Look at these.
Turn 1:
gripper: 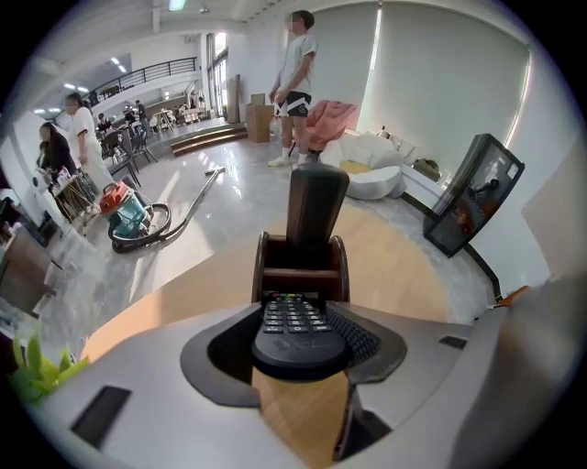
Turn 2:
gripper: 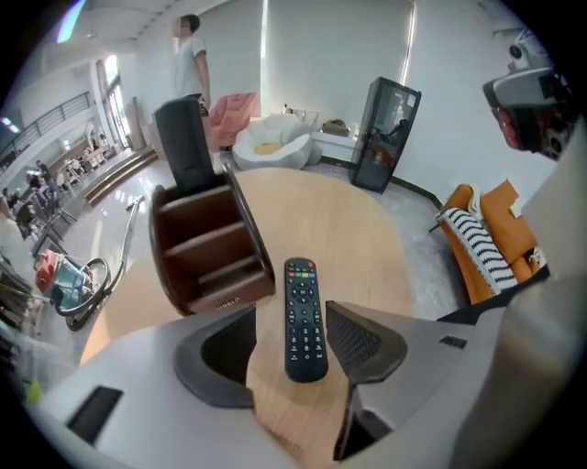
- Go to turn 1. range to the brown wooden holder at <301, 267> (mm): 147
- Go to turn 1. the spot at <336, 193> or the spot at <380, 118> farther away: spot at <380, 118>
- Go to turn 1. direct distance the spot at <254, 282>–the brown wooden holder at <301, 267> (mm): 51
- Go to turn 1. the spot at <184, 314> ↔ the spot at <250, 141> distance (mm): 3154
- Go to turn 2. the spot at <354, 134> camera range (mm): 1447
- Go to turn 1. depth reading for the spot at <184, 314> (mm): 190
